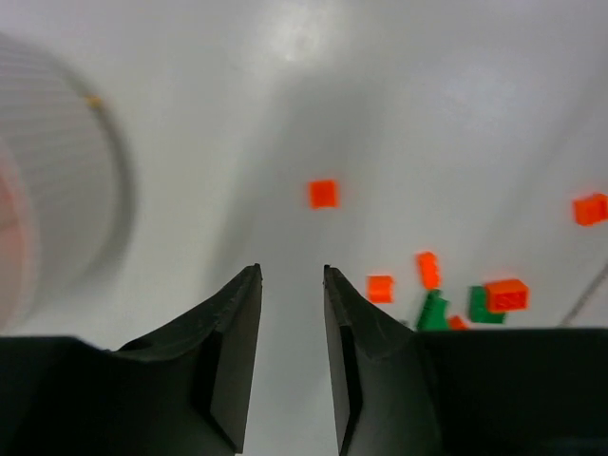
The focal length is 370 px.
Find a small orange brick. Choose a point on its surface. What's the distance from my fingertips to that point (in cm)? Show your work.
Where the fingertips would meet: at (290, 274), depth ≈ 14.9 cm
Small orange brick: at (378, 284), depth ≈ 24.6 cm
Forward = object depth - fingertip depth = 24.6 - 14.9 = 9.7 cm
Right of the fingertips ≈ 5.4 cm
Down from the fingertips ≈ 1.8 cm
Straight-line distance = sqrt(forward^2 + right^2 + down^2) = sqrt(9.7^2 + 5.4^2 + 1.8^2) = 11.2 cm
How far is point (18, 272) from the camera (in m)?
0.176
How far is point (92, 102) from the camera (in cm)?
20.5
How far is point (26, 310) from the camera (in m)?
0.149
